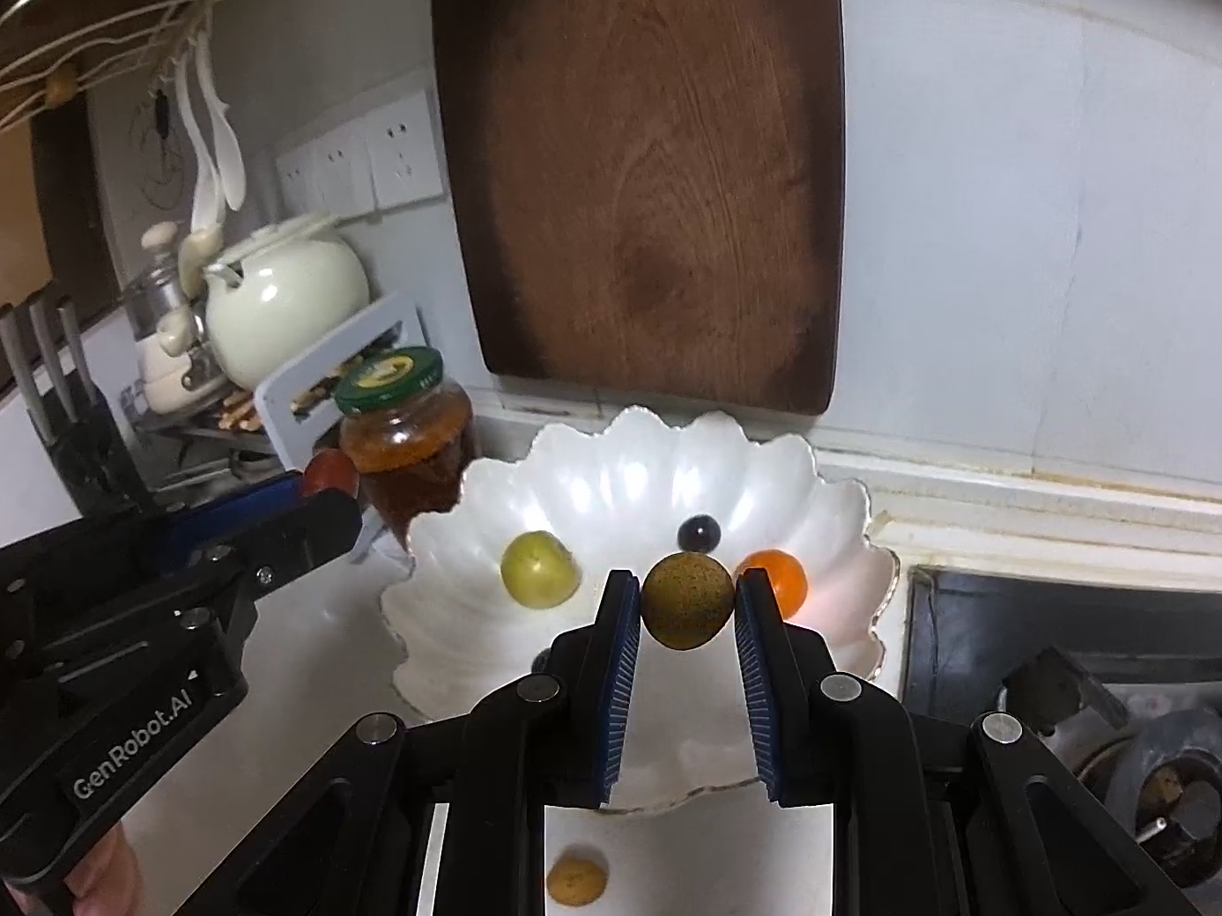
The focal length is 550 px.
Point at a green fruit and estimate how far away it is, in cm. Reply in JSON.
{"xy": [540, 569], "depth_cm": 31.0}
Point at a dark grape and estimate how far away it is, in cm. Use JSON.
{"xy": [699, 534], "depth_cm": 35.2}
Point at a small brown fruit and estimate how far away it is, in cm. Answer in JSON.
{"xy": [578, 879], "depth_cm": 17.7}
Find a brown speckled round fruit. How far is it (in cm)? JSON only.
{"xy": [688, 602], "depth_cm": 11.8}
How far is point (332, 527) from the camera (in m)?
0.121
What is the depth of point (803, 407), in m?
0.334
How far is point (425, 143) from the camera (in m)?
0.343
